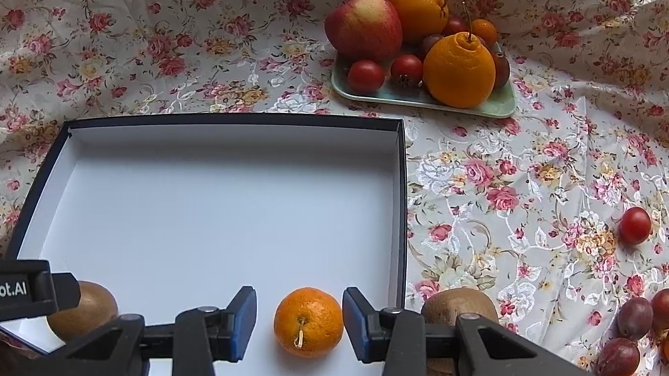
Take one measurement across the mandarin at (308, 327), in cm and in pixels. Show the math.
True size ≈ 4.1 cm
Opposite edges: (302, 287), (313, 358)
Size in pixels = √((313 - 302)² + (358 - 287)²) = 72 px
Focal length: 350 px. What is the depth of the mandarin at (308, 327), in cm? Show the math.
Distance = focal length · true size / size in pixels = 350 · 4.1 / 72 = 19.9 cm
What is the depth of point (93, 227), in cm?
27.0
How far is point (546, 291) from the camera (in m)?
0.206
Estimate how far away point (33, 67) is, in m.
0.275
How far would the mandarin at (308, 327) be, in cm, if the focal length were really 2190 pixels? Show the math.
Distance = focal length · true size / size in pixels = 2190 · 4.1 / 72 = 124.7 cm
